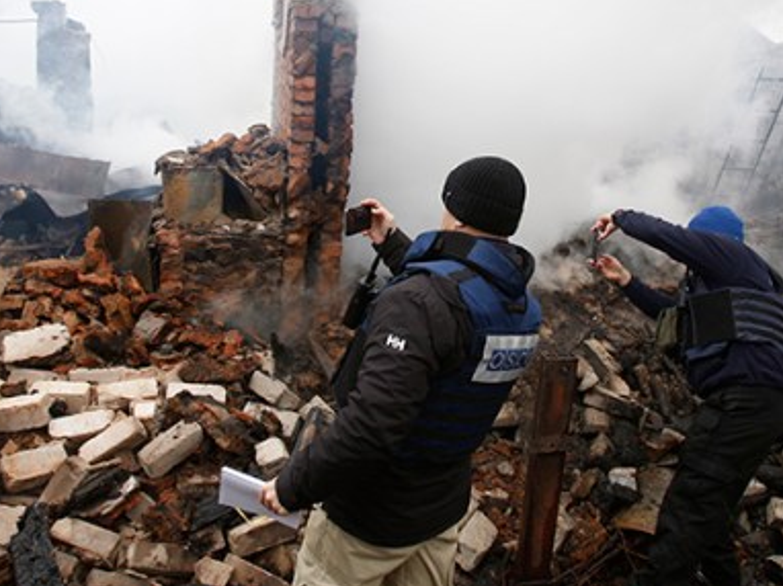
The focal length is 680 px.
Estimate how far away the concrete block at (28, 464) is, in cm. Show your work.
Edges: (0, 475), (67, 455)
True size ≈ 38.3 cm
Size in pixels = √((67 - 0)² + (475 - 455)²) = 70 px
Depth = focal length × true size / size in pixels = 680 × 38.3 / 70 = 372.1 cm
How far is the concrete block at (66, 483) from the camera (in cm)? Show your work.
Edges: (80, 459), (46, 506)
True size ≈ 31.3 cm
Size in pixels = √((80 - 46)² + (506 - 459)²) = 58 px
Depth = focal length × true size / size in pixels = 680 × 31.3 / 58 = 367.0 cm
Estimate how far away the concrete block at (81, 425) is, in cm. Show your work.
Edges: (47, 432), (114, 417)
True size ≈ 41.6 cm
Size in pixels = √((114 - 47)² + (432 - 417)²) = 69 px
Depth = focal length × true size / size in pixels = 680 × 41.6 / 69 = 410.0 cm
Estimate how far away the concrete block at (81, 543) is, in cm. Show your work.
Edges: (50, 528), (119, 552)
True size ≈ 36.7 cm
Size in pixels = √((119 - 50)² + (552 - 528)²) = 73 px
Depth = focal length × true size / size in pixels = 680 × 36.7 / 73 = 341.9 cm
